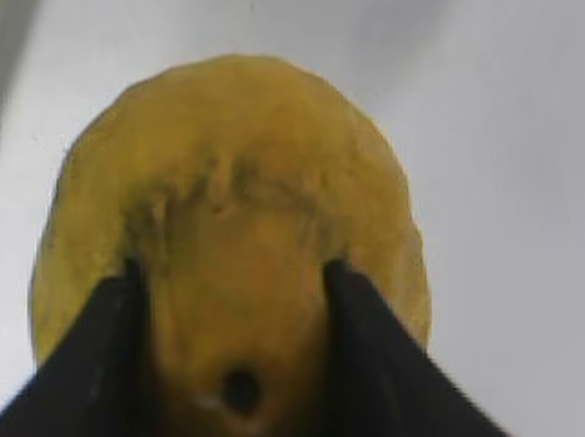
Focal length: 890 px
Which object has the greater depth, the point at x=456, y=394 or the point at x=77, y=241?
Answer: the point at x=77, y=241
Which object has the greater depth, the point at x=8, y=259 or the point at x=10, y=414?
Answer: the point at x=8, y=259
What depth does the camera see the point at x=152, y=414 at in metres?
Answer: 0.103 m
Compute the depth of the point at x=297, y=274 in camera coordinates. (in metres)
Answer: 0.106 m
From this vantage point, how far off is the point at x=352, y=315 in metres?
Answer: 0.105 m
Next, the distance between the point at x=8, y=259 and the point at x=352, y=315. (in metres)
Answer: 0.167 m
